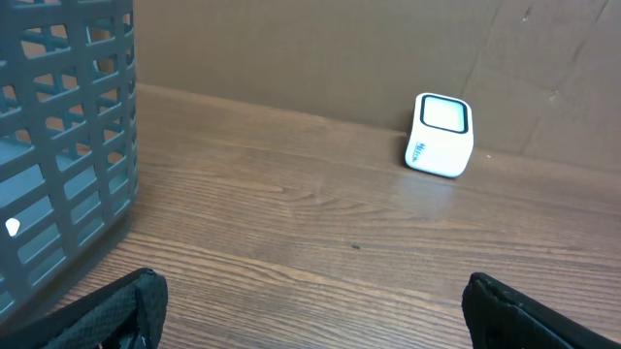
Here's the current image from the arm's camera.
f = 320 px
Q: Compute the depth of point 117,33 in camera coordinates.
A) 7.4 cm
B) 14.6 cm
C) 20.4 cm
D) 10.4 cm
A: C
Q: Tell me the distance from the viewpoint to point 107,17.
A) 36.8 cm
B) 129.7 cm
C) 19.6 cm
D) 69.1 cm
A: C
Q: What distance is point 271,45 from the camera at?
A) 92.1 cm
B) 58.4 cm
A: B
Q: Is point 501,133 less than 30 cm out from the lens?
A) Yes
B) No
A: B
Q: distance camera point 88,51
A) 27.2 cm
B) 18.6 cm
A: B
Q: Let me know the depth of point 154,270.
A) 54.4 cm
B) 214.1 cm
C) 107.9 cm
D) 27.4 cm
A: D
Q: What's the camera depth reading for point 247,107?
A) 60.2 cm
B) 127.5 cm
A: A
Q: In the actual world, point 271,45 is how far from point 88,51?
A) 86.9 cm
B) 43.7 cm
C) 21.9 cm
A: B
